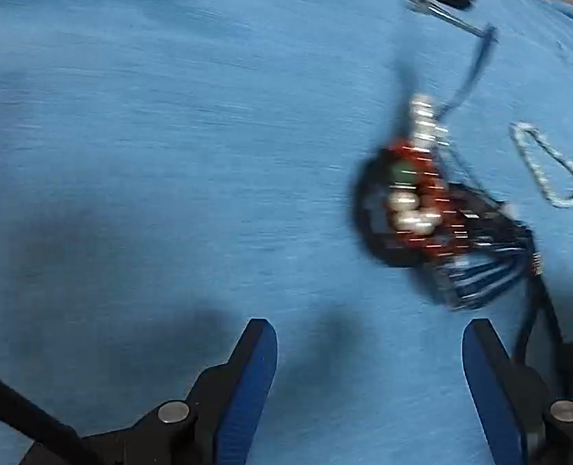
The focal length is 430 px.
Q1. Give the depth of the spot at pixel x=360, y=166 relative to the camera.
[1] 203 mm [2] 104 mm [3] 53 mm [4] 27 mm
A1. 1

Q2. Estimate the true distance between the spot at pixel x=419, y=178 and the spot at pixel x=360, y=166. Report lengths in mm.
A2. 31 mm

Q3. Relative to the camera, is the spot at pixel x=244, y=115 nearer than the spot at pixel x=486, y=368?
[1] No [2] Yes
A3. 1

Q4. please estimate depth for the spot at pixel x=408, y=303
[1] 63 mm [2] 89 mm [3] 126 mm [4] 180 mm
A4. 4

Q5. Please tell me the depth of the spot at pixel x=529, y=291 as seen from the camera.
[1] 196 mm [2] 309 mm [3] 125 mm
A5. 1

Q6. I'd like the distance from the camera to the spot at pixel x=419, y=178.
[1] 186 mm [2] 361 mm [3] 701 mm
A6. 1

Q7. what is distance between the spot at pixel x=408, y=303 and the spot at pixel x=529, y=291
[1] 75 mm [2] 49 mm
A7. 1

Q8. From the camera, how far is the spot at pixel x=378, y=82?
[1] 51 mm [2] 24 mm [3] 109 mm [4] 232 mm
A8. 4

